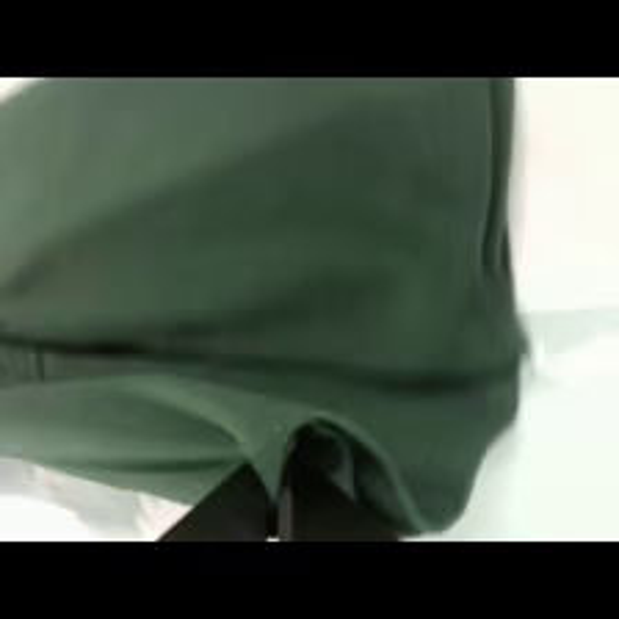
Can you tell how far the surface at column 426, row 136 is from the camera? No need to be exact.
0.22 m
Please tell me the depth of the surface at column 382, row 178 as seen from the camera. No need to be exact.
0.23 m
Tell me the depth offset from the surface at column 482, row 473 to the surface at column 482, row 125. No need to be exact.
-0.03 m
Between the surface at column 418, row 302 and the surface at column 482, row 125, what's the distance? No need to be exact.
0.06 m
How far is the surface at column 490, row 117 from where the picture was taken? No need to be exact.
0.21 m
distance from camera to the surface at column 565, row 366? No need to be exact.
0.21 m
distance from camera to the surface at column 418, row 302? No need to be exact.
0.23 m
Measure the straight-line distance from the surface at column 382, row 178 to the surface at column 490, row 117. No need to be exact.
0.04 m
